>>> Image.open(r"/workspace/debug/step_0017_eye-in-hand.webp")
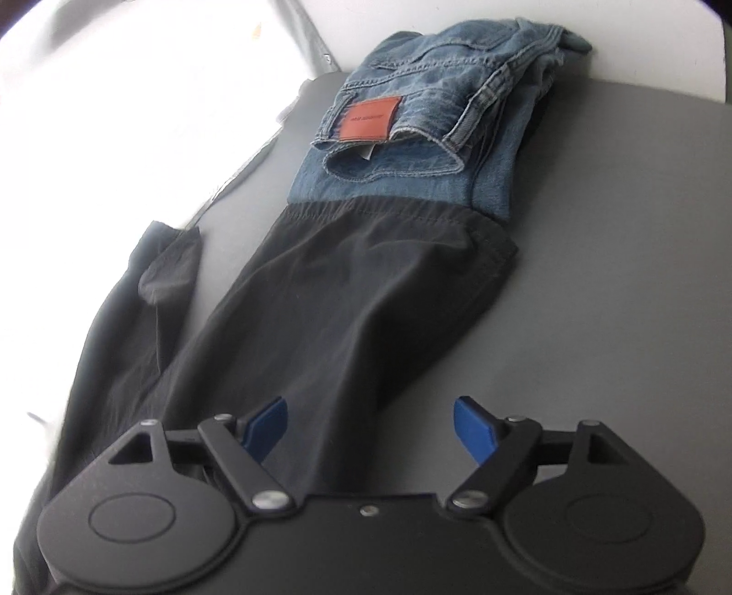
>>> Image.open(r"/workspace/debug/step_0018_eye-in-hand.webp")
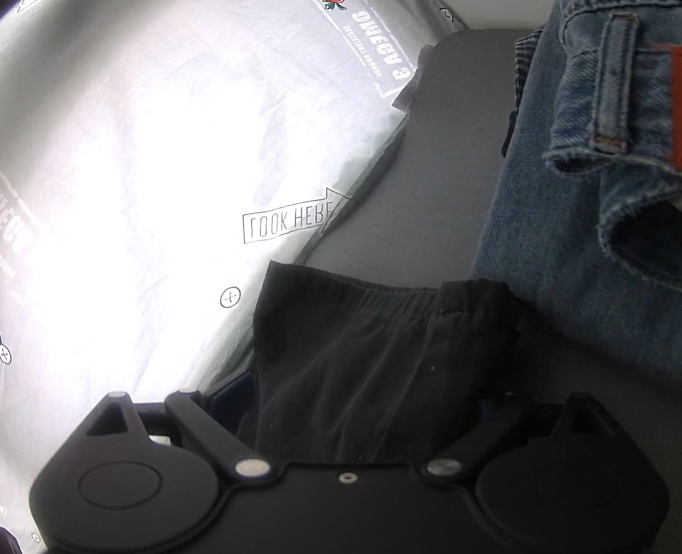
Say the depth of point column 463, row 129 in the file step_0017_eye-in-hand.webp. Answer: 19.6 cm.
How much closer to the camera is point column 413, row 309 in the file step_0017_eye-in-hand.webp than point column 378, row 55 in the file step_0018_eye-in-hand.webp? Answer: 17.0 cm.
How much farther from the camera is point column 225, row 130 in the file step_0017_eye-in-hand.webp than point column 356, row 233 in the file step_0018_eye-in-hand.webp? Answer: 15.9 cm.
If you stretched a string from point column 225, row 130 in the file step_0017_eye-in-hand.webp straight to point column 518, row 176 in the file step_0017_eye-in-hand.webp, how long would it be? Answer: 50.8 cm.
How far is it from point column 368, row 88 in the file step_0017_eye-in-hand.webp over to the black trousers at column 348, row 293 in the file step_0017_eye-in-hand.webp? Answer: 20.6 cm.
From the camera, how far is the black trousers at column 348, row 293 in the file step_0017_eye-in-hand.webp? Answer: 24.3 cm.
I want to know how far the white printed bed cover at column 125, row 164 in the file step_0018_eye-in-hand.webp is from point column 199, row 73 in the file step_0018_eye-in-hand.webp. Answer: 12.7 cm.
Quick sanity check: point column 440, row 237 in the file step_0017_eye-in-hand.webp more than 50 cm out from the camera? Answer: No.
